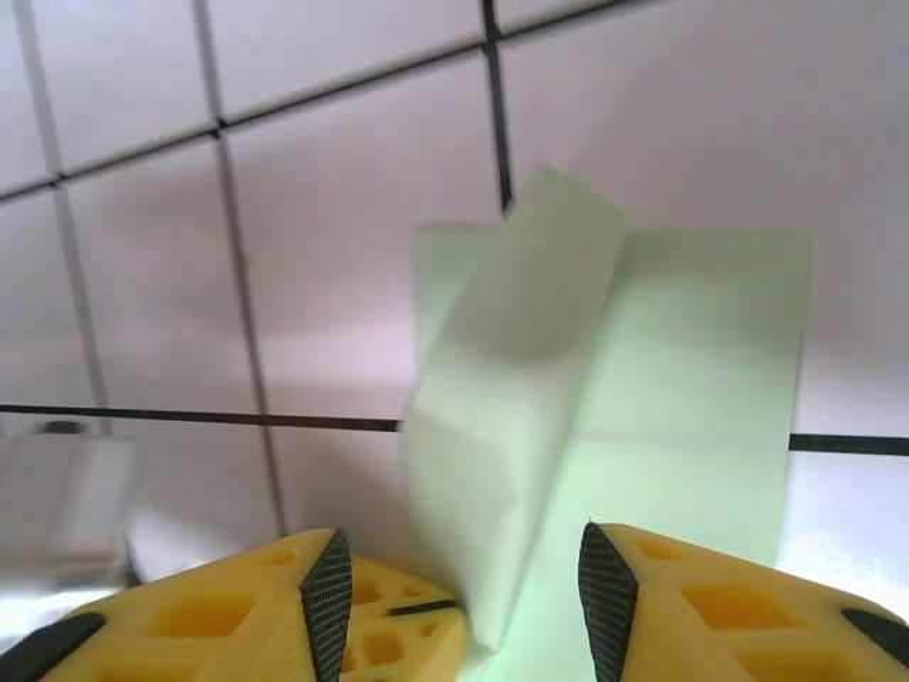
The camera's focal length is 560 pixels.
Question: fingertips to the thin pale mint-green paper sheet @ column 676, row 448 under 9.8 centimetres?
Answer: yes

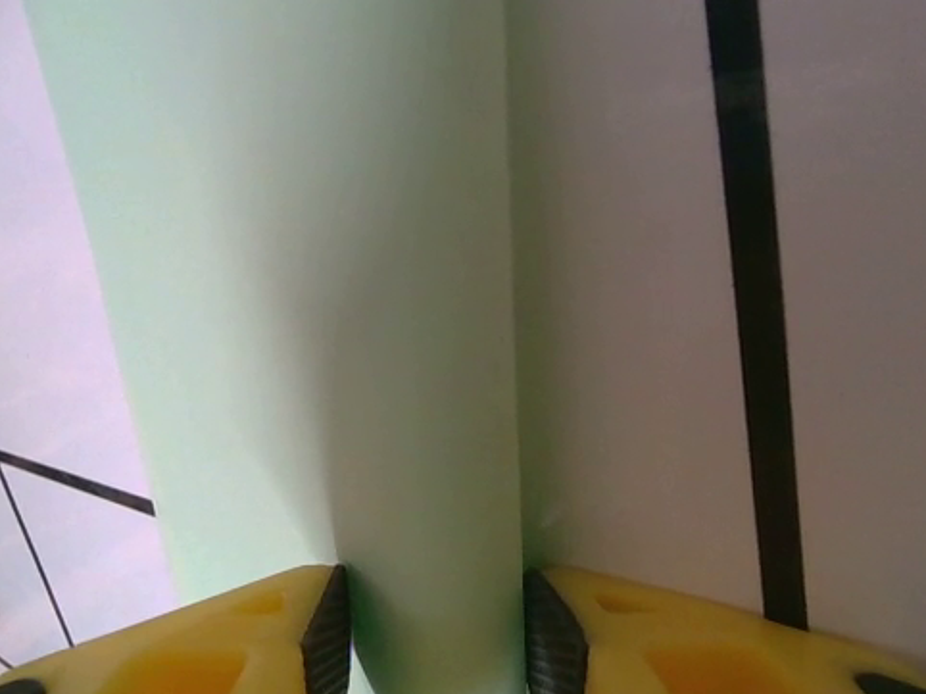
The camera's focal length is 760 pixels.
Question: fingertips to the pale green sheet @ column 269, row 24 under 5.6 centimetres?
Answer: no

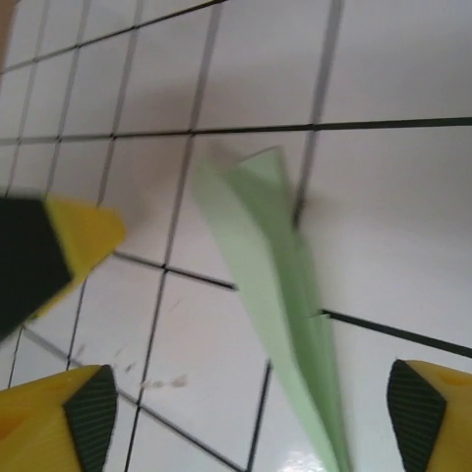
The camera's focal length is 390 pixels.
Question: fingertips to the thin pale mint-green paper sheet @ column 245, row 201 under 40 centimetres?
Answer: yes

